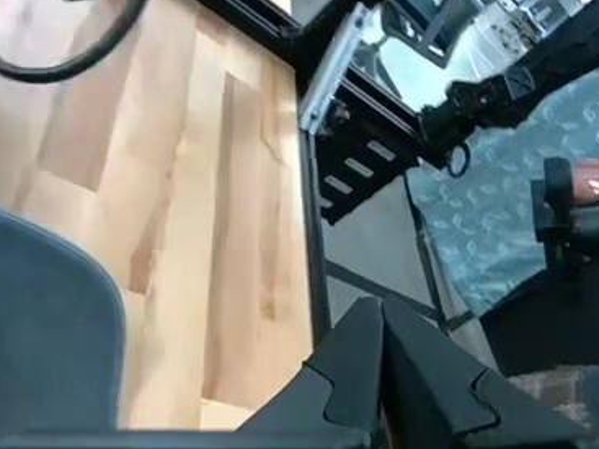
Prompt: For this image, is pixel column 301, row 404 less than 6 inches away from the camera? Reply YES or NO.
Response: YES

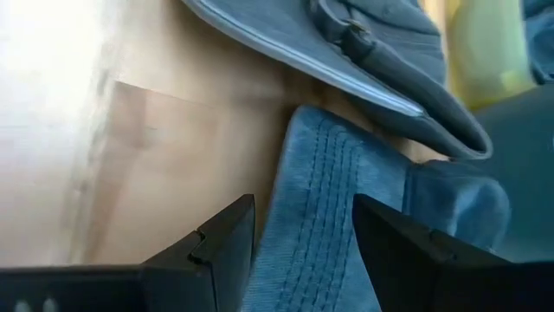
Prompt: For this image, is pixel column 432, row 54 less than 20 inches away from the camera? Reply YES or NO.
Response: YES

